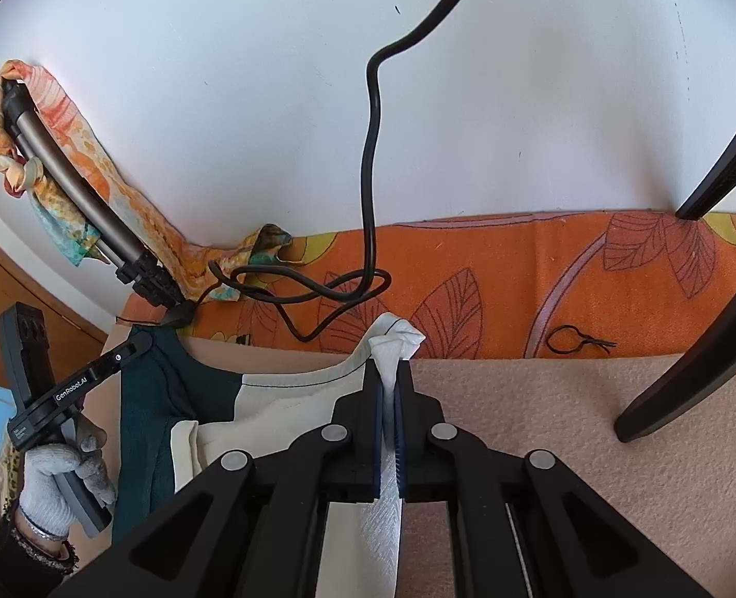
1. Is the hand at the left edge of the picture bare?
No, the hand is wearing a light-coloured glove.
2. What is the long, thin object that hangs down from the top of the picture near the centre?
A black cable
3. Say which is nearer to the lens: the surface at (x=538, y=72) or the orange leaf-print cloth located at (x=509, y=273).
The surface at (x=538, y=72).
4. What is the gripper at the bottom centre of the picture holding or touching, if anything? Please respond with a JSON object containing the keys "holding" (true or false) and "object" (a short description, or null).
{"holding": true, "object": "white fabric"}
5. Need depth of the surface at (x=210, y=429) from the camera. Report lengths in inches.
~6.9 inches.
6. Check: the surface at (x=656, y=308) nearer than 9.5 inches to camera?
Yes.
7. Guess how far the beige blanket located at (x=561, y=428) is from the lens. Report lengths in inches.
~4.1 inches.
